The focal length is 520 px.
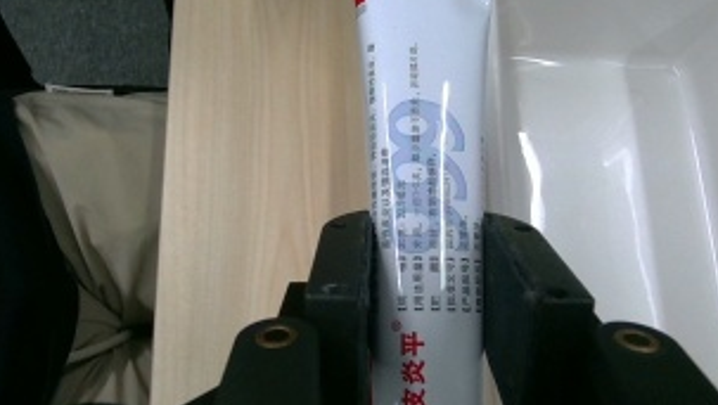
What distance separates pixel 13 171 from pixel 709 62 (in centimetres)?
45.0

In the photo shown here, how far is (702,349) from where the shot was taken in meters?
0.278

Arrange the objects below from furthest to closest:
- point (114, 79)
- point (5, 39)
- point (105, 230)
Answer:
1. point (114, 79)
2. point (5, 39)
3. point (105, 230)

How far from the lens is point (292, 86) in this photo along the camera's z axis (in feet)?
1.049

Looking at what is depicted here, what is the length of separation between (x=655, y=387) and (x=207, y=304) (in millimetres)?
251

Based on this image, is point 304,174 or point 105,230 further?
point 105,230

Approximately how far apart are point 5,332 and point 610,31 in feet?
1.306

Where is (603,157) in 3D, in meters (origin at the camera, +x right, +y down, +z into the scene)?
(0.149, -0.027, 0.309)

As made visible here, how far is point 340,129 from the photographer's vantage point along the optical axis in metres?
0.313

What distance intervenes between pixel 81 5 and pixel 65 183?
91.3cm

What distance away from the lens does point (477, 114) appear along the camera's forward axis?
0.091 m

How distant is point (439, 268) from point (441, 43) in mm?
42

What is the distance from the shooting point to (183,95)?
1.030 ft

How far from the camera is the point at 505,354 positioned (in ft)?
0.252

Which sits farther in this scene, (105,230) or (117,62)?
(117,62)

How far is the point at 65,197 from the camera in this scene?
36.2 centimetres

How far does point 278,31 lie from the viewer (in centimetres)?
33.0

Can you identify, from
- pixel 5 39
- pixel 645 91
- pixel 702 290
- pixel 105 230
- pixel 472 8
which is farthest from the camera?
pixel 5 39

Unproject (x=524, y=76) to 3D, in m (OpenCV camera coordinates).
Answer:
(0.105, -0.079, 0.323)

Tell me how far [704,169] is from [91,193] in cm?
40.5

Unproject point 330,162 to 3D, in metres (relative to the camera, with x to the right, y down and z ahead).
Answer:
(-0.017, -0.024, 0.306)

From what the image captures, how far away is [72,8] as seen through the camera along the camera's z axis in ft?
3.586
